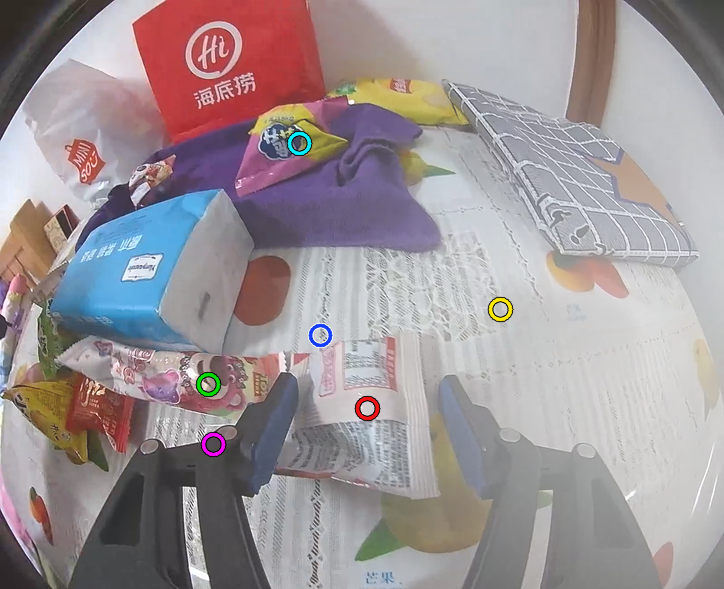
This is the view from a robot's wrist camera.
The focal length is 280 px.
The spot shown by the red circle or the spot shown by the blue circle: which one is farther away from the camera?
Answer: the spot shown by the blue circle
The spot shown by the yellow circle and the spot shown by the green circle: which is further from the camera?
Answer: the spot shown by the yellow circle
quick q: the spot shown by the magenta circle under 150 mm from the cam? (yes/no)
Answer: yes
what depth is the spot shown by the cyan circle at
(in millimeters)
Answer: 199 mm
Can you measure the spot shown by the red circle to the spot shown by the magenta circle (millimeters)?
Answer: 51 mm
